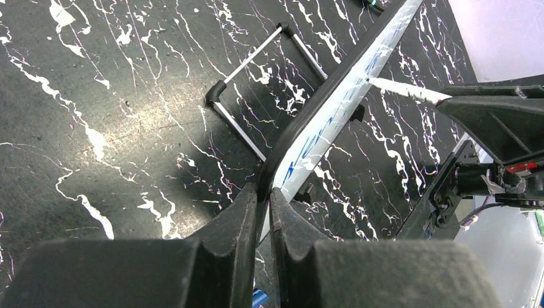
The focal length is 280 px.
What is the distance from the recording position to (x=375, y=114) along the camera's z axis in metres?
0.436

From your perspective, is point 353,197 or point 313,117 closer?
point 313,117

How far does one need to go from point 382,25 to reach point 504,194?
47.8 centimetres

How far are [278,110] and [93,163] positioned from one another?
0.667ft

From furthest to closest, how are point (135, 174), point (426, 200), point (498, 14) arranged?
point (498, 14)
point (426, 200)
point (135, 174)

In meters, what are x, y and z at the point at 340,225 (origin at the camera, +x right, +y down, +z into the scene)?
(0.102, 0.095, 0.382)

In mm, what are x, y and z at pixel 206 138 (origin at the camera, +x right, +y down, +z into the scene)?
(-63, -19, 290)

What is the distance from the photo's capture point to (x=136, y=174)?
0.253 meters

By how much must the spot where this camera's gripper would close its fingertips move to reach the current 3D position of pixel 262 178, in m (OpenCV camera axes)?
(0.000, -0.009, -0.033)

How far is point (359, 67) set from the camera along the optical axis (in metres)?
0.146

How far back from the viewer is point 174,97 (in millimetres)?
275

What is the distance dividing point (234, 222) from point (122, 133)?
20.2cm

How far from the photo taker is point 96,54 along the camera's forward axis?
0.242 meters

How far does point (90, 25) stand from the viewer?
0.790ft

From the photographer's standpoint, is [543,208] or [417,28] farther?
[417,28]

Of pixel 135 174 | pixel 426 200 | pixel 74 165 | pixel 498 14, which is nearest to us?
pixel 74 165

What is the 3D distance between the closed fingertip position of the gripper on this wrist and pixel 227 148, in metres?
0.159

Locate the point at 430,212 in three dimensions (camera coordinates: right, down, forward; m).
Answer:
(0.300, 0.102, 0.503)

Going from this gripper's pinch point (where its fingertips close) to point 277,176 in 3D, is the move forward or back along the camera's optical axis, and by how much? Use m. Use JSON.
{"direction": "back", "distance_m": 0.026}

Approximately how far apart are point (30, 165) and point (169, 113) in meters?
0.116

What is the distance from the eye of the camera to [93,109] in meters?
0.238

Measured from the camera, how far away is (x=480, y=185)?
0.501 metres

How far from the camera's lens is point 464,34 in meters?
0.630

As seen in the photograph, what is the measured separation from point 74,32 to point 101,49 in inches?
0.88

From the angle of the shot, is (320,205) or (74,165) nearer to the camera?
(74,165)

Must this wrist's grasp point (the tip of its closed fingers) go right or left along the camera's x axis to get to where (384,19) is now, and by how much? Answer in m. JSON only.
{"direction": "right", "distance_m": 0.064}

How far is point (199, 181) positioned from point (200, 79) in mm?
107
